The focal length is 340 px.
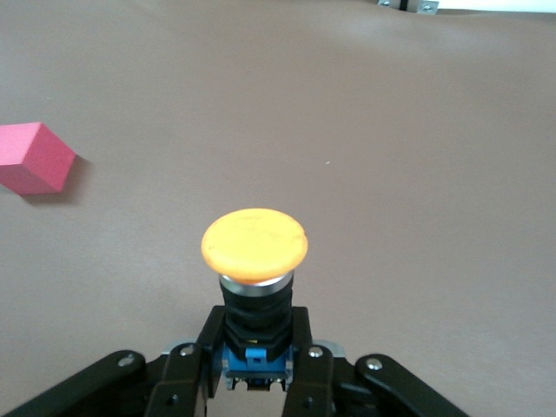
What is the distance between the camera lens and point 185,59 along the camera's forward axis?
48.5 centimetres

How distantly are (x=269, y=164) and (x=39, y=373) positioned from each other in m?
0.295

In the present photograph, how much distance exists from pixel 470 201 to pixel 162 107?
38.3 cm

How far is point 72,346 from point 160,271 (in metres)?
0.102

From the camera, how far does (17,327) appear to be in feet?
1.076

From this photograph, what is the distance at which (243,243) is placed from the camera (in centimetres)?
11.9

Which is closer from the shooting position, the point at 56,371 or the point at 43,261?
the point at 56,371

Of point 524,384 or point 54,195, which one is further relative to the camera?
point 54,195

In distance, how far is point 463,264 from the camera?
0.953 feet

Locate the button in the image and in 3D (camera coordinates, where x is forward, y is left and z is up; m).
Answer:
[255, 261], at (0.113, 0.008, -0.016)

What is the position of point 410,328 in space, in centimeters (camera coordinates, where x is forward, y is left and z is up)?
(27.3, -10.6, -9.5)

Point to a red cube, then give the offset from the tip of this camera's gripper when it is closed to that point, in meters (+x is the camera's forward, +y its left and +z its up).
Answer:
[34,157], offset (0.201, 0.259, 0.122)

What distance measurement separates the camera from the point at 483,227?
30.3 cm

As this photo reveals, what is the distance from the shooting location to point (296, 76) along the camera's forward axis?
431 millimetres

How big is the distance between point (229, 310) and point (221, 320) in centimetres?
1.6

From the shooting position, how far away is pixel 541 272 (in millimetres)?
278

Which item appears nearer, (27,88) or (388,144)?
(388,144)

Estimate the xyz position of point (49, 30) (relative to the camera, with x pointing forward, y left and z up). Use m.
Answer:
(0.581, 0.401, 0.316)

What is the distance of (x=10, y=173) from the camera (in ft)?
1.200
